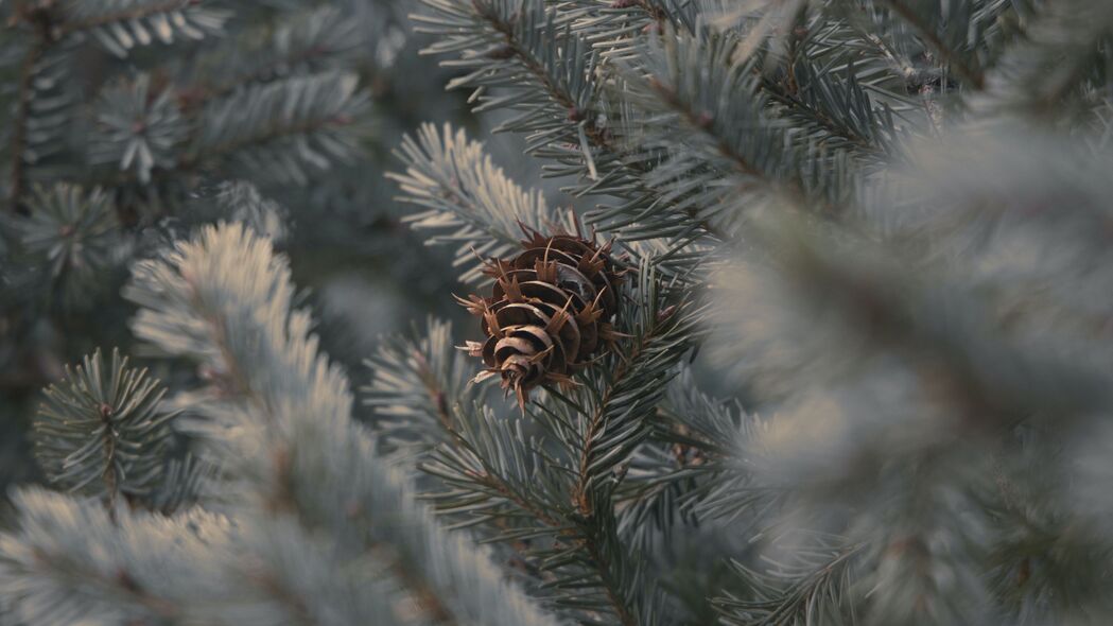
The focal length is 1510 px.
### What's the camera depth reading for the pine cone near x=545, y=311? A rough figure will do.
17 in

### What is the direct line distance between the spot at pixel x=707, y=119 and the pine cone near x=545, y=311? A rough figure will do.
3 in

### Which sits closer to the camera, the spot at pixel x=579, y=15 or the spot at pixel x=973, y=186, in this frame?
the spot at pixel x=973, y=186

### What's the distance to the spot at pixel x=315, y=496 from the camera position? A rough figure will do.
13 in

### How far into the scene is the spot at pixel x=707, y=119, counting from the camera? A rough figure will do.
14 in

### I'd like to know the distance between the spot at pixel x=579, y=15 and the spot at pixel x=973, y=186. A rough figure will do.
7 in

